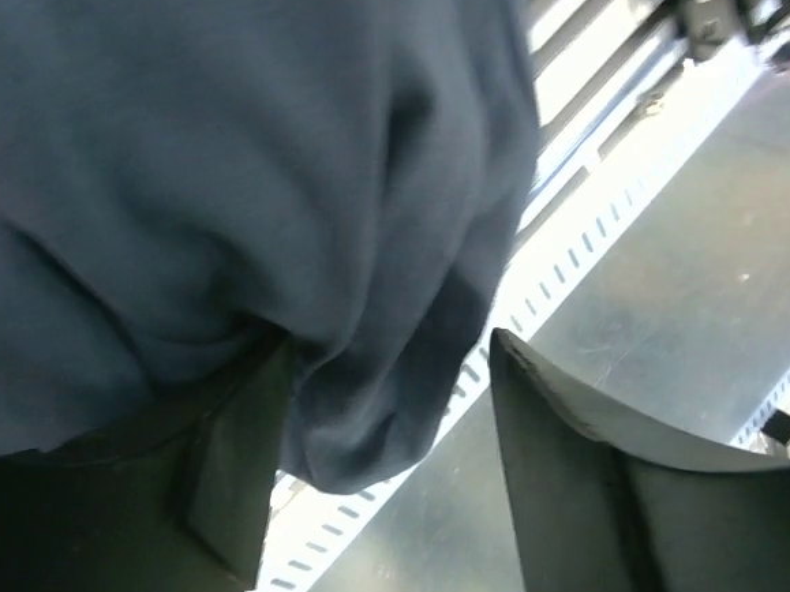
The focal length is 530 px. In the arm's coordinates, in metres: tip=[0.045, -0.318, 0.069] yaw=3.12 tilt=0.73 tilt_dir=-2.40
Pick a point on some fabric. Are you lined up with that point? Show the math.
Fabric: pixel (212, 145)
Going straight down, the gripper lands at: (386, 341)
Error right in the picture: about -0.041 m
Error up in the picture: about 0.059 m
Picture right, in the arm's axes = (cos(yaw), sin(yaw)) = (cos(3.12), sin(3.12)) = (-1.000, 0.022)
Picture up, in the arm's axes = (-sin(yaw), cos(yaw)) = (-0.022, -1.000)
Move = error right * picture right + error up * picture up = -0.041 * (-1.000, 0.022) + 0.059 * (-0.022, -1.000) = (0.040, -0.060) m
Target = tip + move = (0.045, -0.318) + (0.040, -0.060) = (0.085, -0.378) m
Distance to move = sqrt(0.040^2 + (-0.060)^2) = 0.072 m
Lined up (within 0.02 m)? 0.072 >= 0.02, so no
